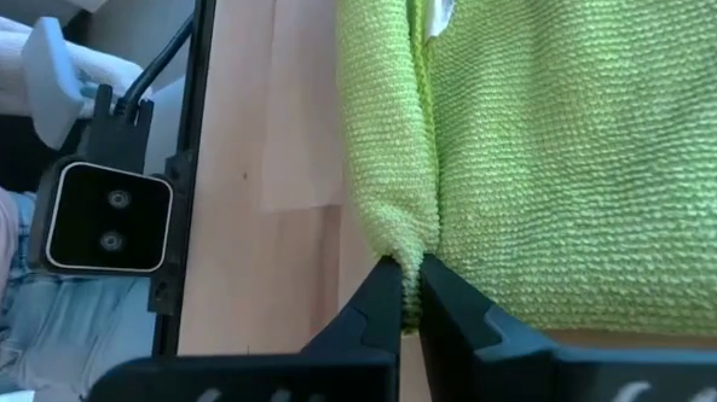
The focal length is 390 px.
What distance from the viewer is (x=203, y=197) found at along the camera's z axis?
16.0 cm

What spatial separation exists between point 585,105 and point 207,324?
0.466 feet

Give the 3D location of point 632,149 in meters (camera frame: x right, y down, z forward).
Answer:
(0.057, -0.011, 0.080)

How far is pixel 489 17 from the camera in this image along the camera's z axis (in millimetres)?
102

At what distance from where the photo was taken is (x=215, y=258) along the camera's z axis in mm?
151

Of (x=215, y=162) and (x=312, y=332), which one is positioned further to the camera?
(x=215, y=162)

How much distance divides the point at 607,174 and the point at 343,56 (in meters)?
0.076

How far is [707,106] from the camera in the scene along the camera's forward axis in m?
0.073

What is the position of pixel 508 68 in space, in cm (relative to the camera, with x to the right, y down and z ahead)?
(3.8, -3.3, 9.7)

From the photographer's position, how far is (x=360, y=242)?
0.371 feet

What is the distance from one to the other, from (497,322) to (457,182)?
0.040m

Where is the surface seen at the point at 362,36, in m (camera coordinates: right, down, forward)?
(0.001, -0.047, 0.111)

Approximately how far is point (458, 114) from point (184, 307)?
13.0 centimetres

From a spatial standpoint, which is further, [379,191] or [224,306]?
[224,306]

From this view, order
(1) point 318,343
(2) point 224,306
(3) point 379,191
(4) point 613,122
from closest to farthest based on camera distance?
1. (1) point 318,343
2. (4) point 613,122
3. (3) point 379,191
4. (2) point 224,306

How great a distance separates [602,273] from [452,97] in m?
0.057

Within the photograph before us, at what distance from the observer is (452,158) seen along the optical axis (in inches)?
3.95

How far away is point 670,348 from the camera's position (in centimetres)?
7.2

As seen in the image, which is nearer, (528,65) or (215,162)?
(528,65)

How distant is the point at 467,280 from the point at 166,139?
0.152 metres

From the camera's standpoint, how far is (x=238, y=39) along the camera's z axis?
0.160 m

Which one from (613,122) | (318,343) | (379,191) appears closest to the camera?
(318,343)

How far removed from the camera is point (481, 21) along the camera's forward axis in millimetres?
103
